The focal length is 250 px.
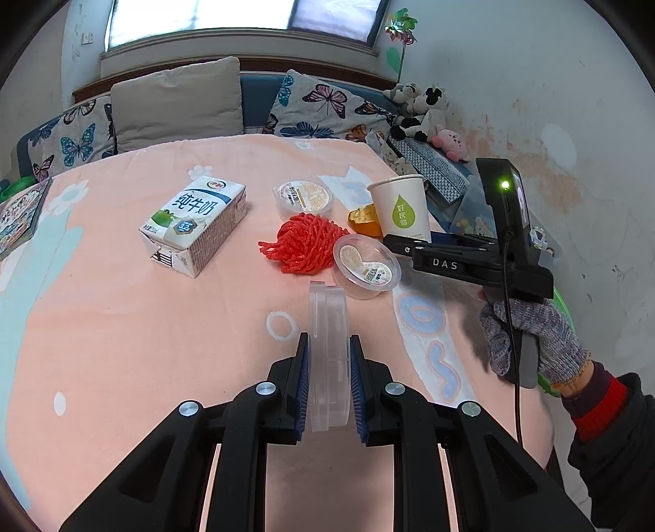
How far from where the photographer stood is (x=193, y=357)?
17.1 cm

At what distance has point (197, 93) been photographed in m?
0.699

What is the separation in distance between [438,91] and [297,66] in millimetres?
779

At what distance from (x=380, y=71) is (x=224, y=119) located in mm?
1340

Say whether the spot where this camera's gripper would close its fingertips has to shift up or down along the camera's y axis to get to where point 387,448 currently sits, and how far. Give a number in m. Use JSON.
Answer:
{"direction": "down", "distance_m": 0.097}

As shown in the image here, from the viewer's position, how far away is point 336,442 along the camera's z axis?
156 millimetres

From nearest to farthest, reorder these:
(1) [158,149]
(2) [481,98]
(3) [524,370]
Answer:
(3) [524,370]
(1) [158,149]
(2) [481,98]

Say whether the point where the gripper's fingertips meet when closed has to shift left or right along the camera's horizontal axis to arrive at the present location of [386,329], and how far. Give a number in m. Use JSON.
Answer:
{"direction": "right", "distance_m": 0.056}

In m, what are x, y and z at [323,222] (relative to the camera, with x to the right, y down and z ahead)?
(-0.003, -0.052, 0.233)

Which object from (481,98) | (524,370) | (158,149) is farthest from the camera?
(481,98)

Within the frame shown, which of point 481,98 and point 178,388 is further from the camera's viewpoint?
point 481,98

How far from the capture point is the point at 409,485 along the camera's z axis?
0.128ft

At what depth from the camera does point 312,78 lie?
0.875 meters

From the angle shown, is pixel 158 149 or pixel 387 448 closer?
pixel 387 448

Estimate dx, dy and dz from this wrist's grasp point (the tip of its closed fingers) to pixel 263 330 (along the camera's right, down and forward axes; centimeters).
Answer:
(-5.2, 0.8, 7.0)

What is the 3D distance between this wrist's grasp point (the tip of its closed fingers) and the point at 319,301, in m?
0.024

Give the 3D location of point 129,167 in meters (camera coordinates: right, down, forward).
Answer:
(-0.337, -0.189, 0.300)

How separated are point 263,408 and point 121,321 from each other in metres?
0.192

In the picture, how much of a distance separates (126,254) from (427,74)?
5.422 feet

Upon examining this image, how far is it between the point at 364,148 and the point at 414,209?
31.7 cm

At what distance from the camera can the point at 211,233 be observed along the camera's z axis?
0.213 m

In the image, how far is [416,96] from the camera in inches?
40.79

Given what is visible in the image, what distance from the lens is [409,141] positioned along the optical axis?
1.106m

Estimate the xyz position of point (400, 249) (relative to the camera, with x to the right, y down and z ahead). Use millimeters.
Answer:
(73, -29, 244)

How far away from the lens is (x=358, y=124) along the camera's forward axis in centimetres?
101.2

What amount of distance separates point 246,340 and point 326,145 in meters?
0.416

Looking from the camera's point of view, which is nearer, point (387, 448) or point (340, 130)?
point (387, 448)
